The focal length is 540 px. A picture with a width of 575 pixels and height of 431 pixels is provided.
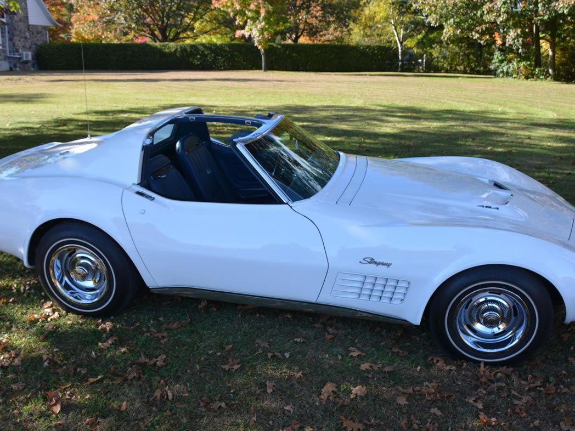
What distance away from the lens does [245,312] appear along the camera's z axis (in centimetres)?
405

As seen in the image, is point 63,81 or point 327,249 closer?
point 327,249

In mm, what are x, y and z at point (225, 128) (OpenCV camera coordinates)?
(-499, -707, 4368)

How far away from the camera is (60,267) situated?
3.86m

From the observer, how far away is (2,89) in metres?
20.9

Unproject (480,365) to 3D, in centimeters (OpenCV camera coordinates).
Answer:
(120, 93, 334)

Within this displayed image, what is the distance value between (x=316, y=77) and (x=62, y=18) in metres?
33.5

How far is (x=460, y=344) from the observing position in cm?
336

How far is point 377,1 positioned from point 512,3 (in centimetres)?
2140

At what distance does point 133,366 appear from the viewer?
11.2 feet

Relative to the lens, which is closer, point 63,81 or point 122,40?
point 63,81

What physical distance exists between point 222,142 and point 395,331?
2.12 m

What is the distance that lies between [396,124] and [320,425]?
10042 mm

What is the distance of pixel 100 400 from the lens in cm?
312

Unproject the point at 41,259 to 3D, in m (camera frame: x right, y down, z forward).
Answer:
(-1.73, 0.31, 3.82)

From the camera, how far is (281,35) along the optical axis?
47.3 metres

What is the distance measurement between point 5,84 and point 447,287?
81.9 feet

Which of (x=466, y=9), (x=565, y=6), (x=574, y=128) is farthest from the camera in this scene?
(x=466, y=9)

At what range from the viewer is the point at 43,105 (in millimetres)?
15189

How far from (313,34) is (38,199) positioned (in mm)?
46906

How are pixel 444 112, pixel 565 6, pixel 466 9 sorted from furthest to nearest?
1. pixel 466 9
2. pixel 565 6
3. pixel 444 112

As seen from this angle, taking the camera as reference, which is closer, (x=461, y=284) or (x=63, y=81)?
(x=461, y=284)

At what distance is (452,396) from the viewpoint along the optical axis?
10.3 ft
